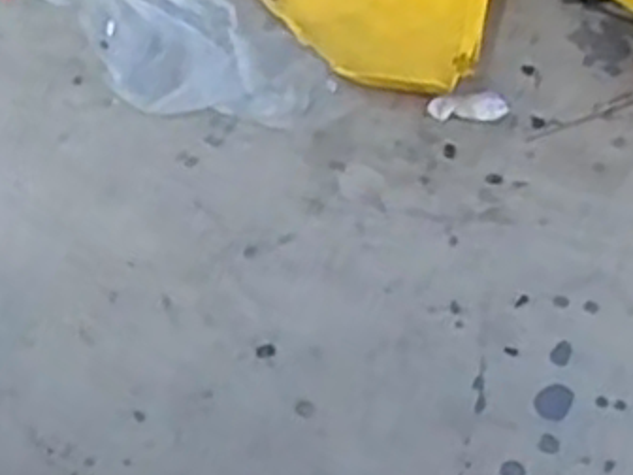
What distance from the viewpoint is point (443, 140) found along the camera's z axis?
127.4 cm

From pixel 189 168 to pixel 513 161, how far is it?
0.356 m

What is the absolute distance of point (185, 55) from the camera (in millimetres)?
1321

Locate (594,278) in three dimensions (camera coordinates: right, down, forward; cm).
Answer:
(28.2, 4.1, 115.0)

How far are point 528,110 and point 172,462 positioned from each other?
1.951 feet

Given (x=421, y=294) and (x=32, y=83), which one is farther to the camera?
(x=32, y=83)

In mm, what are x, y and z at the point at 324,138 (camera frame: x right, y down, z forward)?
(9, -108, 1256)

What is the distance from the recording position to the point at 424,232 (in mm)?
1172

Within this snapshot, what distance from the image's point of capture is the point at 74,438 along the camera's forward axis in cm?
99.4

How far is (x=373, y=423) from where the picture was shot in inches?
40.29

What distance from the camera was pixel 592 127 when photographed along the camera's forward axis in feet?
4.241

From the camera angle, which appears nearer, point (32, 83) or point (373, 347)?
point (373, 347)

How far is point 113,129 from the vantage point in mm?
1245

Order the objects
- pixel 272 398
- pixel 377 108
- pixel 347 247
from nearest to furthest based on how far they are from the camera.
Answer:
pixel 272 398 < pixel 347 247 < pixel 377 108

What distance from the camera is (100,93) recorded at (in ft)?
4.186

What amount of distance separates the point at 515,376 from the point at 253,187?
0.342m

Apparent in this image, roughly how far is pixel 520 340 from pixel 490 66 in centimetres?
37.2

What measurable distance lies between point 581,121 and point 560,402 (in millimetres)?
385

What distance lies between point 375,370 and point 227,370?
13.9 centimetres

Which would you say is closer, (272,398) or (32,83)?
(272,398)

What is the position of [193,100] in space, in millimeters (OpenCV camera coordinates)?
(-136, -151, 1266)

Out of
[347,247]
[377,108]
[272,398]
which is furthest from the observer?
[377,108]

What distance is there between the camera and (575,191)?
1.236 metres
